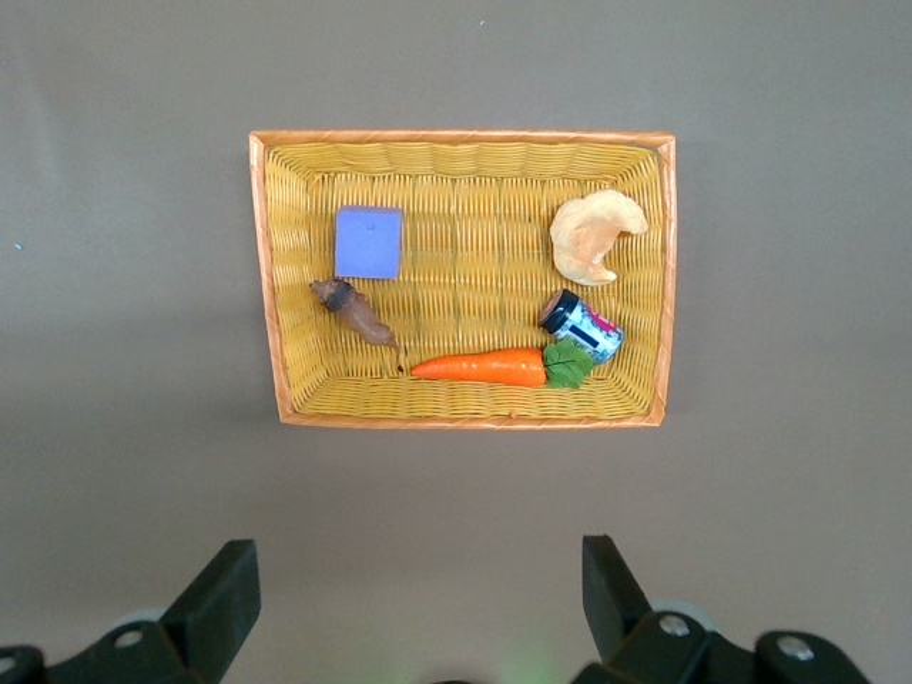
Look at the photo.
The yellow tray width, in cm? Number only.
39
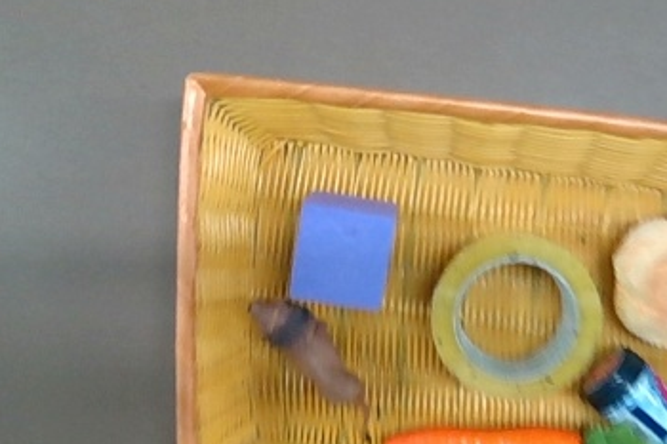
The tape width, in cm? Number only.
12
